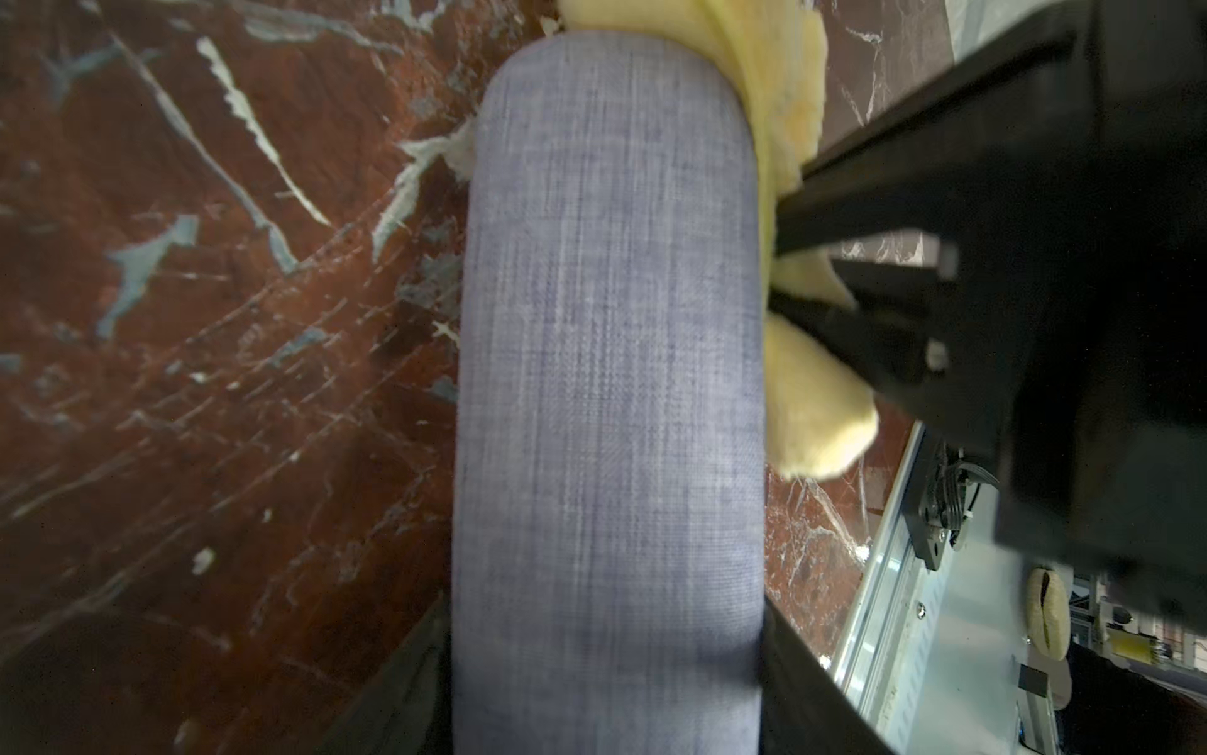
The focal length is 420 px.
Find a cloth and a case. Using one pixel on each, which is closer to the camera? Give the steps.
Cloth: pixel (810, 405), depth ≈ 10.7 cm
Case: pixel (607, 392), depth ≈ 7.1 cm
Comparison: 7.1 < 10.7
Closer: case
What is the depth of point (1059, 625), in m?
0.565
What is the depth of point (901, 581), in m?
0.282
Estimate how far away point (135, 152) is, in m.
0.068
